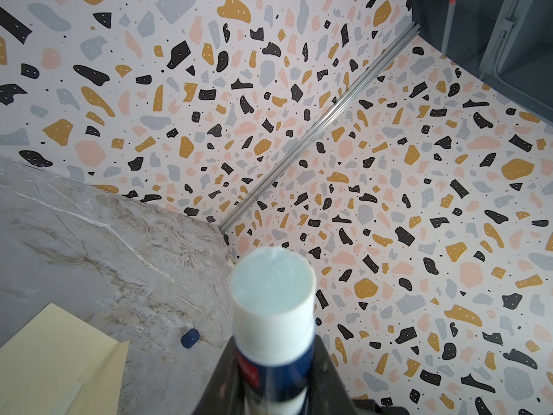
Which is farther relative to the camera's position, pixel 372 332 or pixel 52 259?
pixel 372 332

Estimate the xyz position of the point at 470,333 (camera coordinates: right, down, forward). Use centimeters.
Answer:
(48.6, 29.4, 56.1)

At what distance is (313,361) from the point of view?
0.07 metres

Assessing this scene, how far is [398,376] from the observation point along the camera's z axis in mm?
594

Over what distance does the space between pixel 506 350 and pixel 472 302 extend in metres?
0.11

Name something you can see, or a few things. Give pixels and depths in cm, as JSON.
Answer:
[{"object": "pale yellow envelope", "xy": [33, 355], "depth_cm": 27.7}, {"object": "small dark blue cap", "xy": [190, 337], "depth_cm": 44.0}]

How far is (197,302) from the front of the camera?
1.791 feet

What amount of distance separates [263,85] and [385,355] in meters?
0.77

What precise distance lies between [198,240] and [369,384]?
2.056 ft

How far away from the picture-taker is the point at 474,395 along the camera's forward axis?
52.5cm

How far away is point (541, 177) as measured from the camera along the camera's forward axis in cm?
59.1

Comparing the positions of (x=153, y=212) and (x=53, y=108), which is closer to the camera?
(x=53, y=108)

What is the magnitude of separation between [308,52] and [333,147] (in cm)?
29.1

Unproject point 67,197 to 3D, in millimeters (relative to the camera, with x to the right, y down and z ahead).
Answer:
(-419, -19, 469)

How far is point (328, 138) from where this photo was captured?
0.85 m

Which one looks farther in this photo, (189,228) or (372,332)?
(189,228)

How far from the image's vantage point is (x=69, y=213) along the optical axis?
0.45 m

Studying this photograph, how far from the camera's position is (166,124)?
575 millimetres
